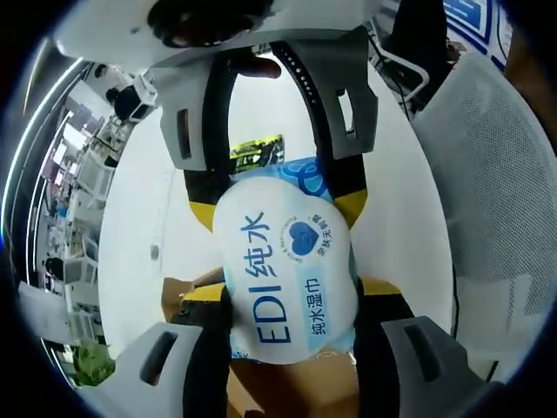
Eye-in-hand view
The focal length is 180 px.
**which is deeper the white worktop at (139, 218) or pixel (426, 306)**
The white worktop at (139, 218)

**Which is further off, pixel (218, 212) or pixel (304, 121)?**
Pixel (304, 121)

**camera to pixel (363, 206) distance pls**
101 mm

**Say the depth of pixel (154, 144).**
530 mm

**What depth does the camera see pixel (150, 249) at?**
364 mm

**Tell me the distance from the viewpoint to pixel (225, 169).**
97 mm

**Any idea how far the white worktop at (139, 218) is from pixel (218, 212)?**
510 mm

